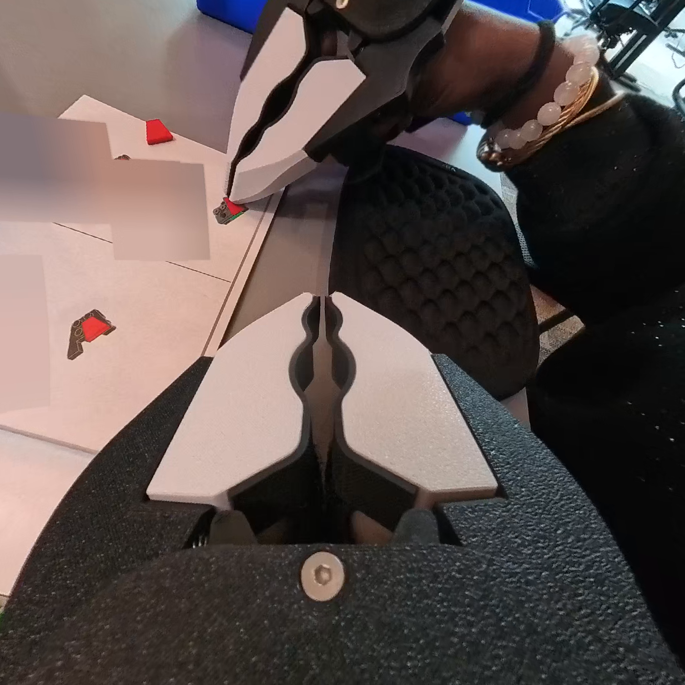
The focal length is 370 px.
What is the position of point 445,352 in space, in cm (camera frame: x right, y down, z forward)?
(5.0, 0.4, 18.4)

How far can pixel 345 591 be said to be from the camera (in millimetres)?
51

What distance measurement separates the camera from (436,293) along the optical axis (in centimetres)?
19.9

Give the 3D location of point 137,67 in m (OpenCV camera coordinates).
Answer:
(-0.137, -0.185, 0.228)

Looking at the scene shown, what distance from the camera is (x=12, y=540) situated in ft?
0.346

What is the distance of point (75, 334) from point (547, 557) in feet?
0.539

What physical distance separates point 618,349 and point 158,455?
236mm

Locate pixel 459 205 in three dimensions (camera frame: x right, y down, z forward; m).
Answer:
(0.078, -0.092, 0.244)

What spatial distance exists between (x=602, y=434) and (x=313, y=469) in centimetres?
14.7

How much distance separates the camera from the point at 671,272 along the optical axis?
0.245m

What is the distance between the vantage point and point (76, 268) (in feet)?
0.503

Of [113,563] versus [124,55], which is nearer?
[113,563]

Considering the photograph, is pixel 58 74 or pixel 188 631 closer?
pixel 188 631

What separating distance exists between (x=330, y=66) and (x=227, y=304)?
11.8cm

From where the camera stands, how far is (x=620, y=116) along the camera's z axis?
206mm

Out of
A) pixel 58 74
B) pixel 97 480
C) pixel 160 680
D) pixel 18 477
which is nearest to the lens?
pixel 160 680

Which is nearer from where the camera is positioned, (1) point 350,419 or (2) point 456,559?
(2) point 456,559

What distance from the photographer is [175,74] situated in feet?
0.779

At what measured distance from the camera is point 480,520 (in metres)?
0.063

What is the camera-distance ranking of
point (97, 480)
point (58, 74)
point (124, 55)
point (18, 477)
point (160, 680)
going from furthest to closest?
1. point (124, 55)
2. point (58, 74)
3. point (18, 477)
4. point (97, 480)
5. point (160, 680)

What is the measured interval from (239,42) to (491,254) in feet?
0.879

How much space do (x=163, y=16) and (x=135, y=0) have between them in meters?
0.025

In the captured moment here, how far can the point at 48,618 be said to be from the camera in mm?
50
